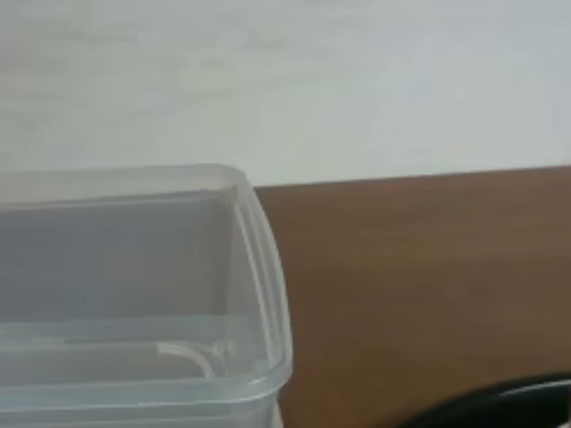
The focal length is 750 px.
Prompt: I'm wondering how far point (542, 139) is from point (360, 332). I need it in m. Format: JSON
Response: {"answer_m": 0.313}

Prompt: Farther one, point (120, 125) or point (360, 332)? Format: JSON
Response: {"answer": "point (120, 125)"}

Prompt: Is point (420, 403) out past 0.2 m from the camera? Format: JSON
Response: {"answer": true}

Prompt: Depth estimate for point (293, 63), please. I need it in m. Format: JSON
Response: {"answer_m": 0.604}

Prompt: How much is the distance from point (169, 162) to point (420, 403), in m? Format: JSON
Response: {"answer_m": 0.317}

